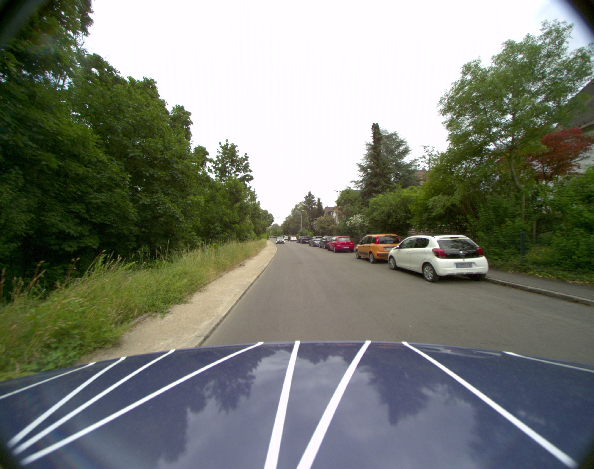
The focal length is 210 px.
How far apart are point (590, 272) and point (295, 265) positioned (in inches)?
398

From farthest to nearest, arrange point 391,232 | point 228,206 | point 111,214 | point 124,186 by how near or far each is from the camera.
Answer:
1. point 228,206
2. point 391,232
3. point 124,186
4. point 111,214

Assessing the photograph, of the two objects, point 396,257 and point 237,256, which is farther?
point 237,256

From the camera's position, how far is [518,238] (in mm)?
7833

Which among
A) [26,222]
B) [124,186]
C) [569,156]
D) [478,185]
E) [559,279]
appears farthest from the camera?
[569,156]

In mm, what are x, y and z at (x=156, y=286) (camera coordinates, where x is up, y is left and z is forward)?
(-1192, 3374, 4975)

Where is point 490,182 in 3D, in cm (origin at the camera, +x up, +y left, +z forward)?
(257, -906, 984)

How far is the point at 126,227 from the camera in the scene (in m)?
9.72

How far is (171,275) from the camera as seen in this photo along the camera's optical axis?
17.3ft

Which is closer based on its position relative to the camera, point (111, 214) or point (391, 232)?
point (111, 214)

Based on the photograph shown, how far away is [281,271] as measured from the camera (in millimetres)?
9828

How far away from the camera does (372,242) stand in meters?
10.9

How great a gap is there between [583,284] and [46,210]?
14848 mm

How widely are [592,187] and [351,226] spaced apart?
61.9 ft

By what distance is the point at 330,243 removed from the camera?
2052 centimetres

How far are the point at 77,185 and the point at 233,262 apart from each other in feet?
20.9

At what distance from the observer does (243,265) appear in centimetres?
1109

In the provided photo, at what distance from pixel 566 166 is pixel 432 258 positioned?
1443cm

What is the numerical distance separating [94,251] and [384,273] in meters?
10.9

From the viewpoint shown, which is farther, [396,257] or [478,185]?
[478,185]

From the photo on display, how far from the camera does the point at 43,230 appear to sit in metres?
6.38

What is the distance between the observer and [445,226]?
11847 millimetres

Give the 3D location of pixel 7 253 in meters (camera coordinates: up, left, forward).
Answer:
(-0.36, 6.12, 4.40)
